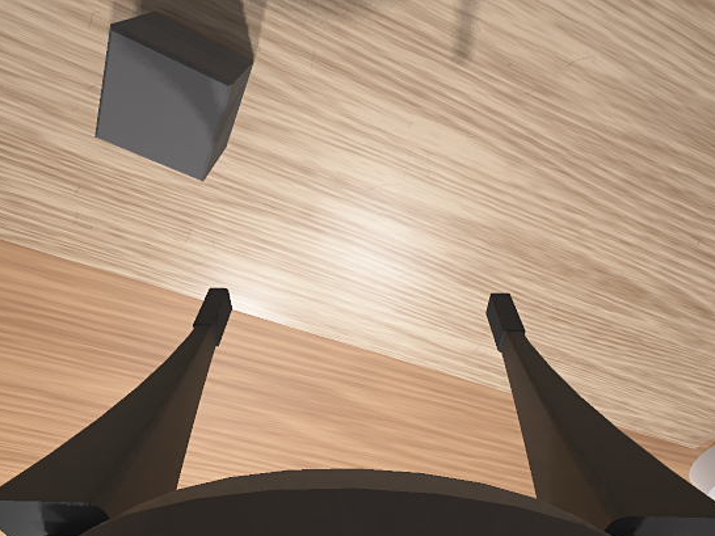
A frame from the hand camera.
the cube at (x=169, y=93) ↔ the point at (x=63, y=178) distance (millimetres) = 83
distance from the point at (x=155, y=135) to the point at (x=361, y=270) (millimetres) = 102
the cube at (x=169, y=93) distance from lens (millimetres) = 122
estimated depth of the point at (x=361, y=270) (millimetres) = 200
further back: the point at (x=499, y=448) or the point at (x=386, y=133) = point at (x=499, y=448)
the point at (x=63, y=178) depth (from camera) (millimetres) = 172
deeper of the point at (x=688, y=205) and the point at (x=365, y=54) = point at (x=688, y=205)
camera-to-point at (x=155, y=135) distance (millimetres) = 129
